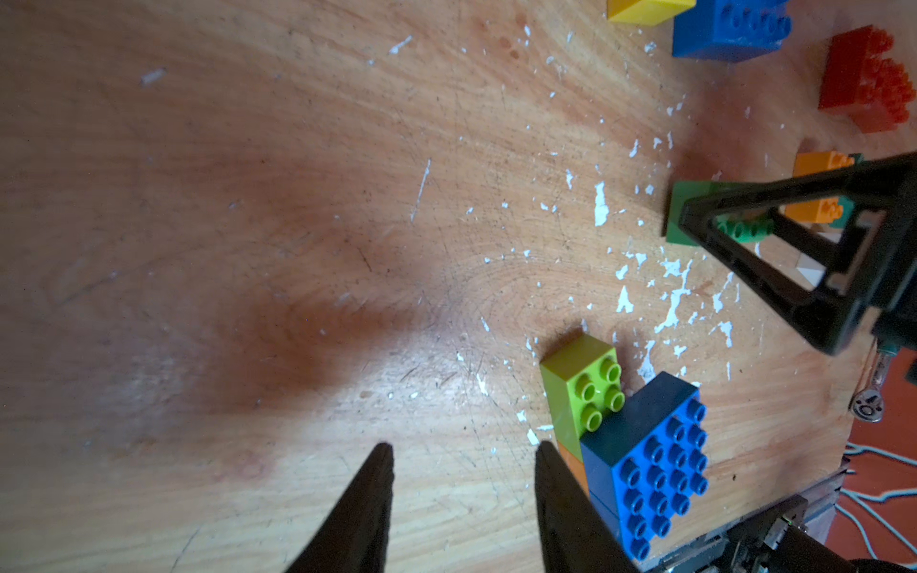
how far in front of the tool tip is the blue brick at (645, 462), along the approach
a: 3.5 centimeters b: 6.9 centimeters
Answer: a
To line the hand up with the blue brick at (645, 462), how far left or right, and how far up or down?
a: right by 8.5 centimeters and down by 5.1 centimeters b: left by 8.5 centimeters and down by 5.1 centimeters c: left by 8.5 centimeters and up by 5.1 centimeters d: right by 8.5 centimeters and up by 5.1 centimeters
Answer: a
